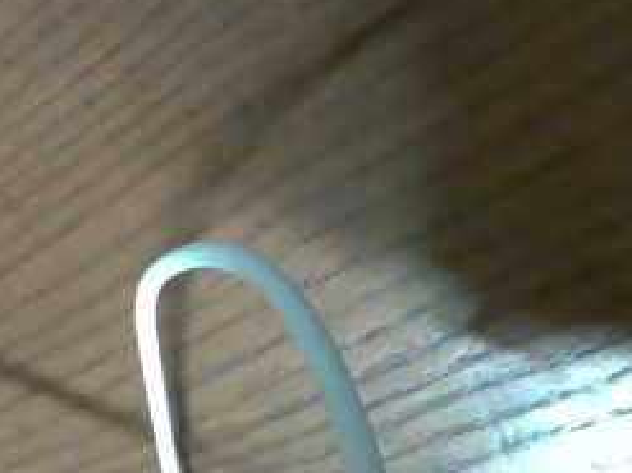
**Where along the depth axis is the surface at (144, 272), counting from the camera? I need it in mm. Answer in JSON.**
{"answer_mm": 141}

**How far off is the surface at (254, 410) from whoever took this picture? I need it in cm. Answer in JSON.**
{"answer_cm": 14.0}

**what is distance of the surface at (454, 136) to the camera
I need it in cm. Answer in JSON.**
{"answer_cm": 11.3}

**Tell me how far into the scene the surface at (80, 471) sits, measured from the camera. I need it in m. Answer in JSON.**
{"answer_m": 0.160}

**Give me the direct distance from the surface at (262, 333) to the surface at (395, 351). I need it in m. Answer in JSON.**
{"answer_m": 0.023}

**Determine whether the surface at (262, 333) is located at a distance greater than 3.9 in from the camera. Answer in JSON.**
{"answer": true}

